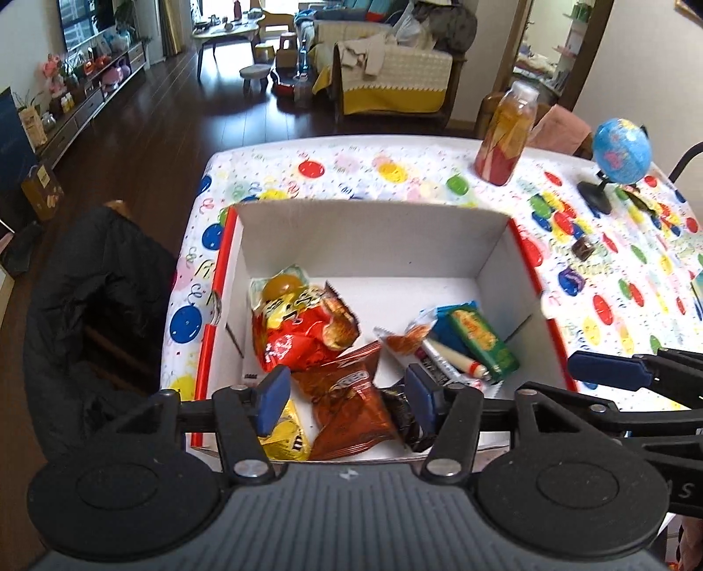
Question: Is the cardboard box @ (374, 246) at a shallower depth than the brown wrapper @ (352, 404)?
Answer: No.

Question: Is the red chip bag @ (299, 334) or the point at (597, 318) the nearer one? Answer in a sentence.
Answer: The red chip bag @ (299, 334) is the nearer one.

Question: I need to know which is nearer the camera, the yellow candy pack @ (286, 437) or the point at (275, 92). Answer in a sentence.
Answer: That's the yellow candy pack @ (286, 437).

